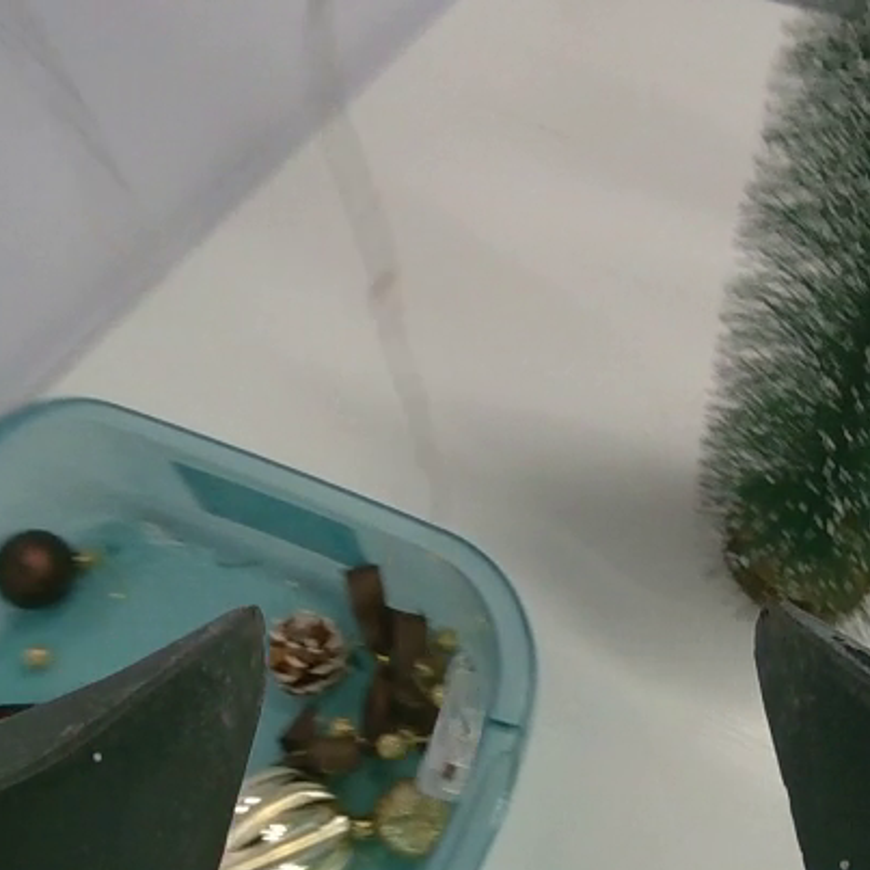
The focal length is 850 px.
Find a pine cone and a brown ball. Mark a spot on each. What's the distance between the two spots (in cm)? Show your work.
Pine cone: pixel (307, 646), depth ≈ 44.8 cm
Brown ball: pixel (33, 566), depth ≈ 48.5 cm
Difference in the image plane ≈ 17.3 cm
Depth difference = 48.5 - 44.8 = 3.7 cm
Distance = √(difference in the image plane² + depth difference²) = √(17.3² + 3.7²) = 17.7 cm
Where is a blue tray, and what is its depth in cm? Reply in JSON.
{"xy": [145, 424], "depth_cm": 46.7}
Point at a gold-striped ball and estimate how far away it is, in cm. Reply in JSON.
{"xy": [275, 853], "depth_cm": 37.0}
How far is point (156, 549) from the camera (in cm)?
52.1
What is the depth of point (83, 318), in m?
0.62
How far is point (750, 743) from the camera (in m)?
0.43
